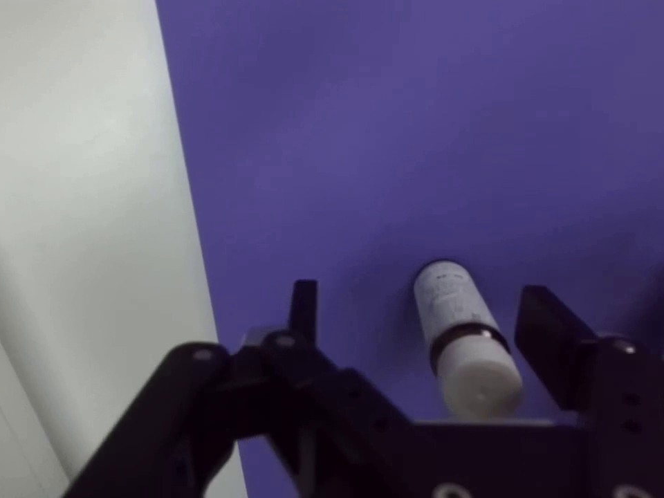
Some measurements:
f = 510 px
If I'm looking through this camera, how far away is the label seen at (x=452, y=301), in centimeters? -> 16.7
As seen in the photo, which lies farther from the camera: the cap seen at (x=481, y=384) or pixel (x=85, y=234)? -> pixel (x=85, y=234)
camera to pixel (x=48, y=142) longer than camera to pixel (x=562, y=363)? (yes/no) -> yes
